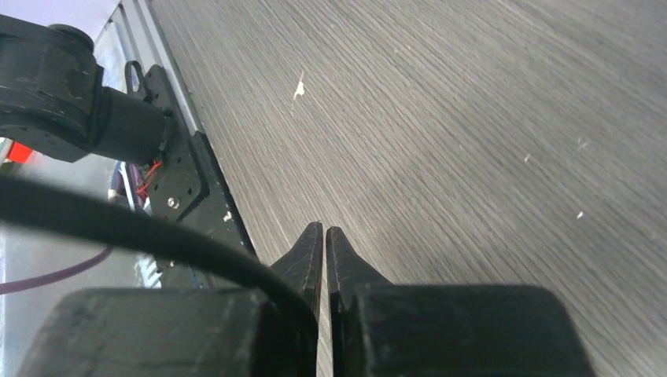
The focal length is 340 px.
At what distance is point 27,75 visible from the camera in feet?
0.754

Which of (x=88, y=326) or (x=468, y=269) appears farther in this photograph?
(x=468, y=269)

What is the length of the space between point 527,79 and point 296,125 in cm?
15.2

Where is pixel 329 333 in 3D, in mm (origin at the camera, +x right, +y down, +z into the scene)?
(0, 87, 209)

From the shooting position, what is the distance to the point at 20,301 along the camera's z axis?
0.493 m

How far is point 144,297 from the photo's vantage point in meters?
0.034

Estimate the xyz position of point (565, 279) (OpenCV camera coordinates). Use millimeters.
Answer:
(105, 38, 149)

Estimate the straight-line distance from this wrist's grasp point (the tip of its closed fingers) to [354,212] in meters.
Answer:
0.069

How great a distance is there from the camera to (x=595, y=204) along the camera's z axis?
14.9 centimetres

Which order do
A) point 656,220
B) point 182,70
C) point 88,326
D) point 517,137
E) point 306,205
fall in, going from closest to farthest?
point 88,326 → point 656,220 → point 517,137 → point 306,205 → point 182,70

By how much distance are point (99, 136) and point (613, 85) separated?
13.73 inches

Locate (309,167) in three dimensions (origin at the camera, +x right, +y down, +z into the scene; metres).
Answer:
(-0.014, -0.018, 0.243)

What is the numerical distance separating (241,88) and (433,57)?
0.174 meters

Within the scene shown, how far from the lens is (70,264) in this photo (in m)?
0.428

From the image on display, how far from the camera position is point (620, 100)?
15.1cm

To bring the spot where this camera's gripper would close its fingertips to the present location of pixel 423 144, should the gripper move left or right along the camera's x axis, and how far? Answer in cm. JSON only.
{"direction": "right", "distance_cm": 5.8}

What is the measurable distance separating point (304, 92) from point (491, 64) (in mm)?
132

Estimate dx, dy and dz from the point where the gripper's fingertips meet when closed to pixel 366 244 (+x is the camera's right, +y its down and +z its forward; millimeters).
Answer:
(25, 13, 57)

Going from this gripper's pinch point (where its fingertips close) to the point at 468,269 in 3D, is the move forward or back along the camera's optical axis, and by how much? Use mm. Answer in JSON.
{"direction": "forward", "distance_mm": 23}

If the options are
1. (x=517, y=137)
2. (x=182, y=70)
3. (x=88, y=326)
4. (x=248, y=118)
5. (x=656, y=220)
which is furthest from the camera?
(x=182, y=70)

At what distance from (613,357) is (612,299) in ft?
0.074

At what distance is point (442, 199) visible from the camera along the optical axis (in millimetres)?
186

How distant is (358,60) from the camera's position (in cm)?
23.8

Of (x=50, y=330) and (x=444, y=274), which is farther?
(x=444, y=274)

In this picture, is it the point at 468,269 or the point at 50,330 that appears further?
the point at 468,269

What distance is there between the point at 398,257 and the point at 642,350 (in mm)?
106

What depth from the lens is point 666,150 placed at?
13.9cm
